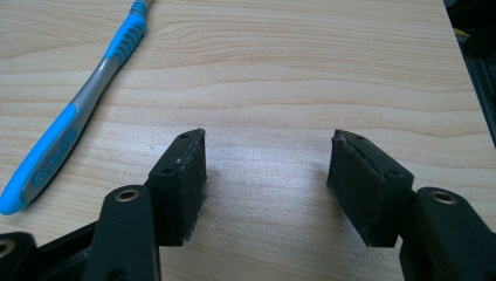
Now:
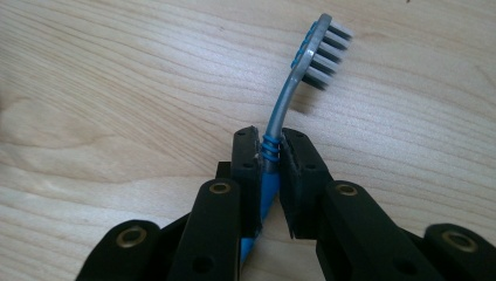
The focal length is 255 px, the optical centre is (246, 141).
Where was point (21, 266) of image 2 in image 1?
out of view
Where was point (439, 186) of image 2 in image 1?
[265, 24]
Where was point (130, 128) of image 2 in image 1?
[25, 26]
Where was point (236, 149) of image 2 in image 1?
on the gripper
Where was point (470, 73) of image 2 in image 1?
out of view
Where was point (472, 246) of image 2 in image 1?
on the gripper
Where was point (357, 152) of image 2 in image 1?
[205, 16]
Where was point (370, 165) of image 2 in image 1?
[215, 21]
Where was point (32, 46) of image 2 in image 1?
out of view
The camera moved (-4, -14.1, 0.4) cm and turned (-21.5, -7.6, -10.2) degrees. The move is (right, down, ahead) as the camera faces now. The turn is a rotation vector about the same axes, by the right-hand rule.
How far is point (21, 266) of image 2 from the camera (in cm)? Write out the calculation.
Match in image 1: out of view, so can't triangulate
Depth ≈ 12.1 cm
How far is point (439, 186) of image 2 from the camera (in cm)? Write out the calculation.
Match in image 1: (265, 24)
Lens distortion: small
Without the rotation = (265, 24) rotated by (21.5, 7.6, 10.2) degrees = (350, -119)
Disparity in y = -119 - 186 = -305 px
Pixels from centre = -119 - 141 = -260 px
Depth = (focal length * move down - pixels from centre * move ahead) / disparity = (255 * (-14.1) - (-260) * 0.4) / (-305) = (-3595.5 - (-104)) / (-305) = -3491.5 / (-305) = 11.4 cm
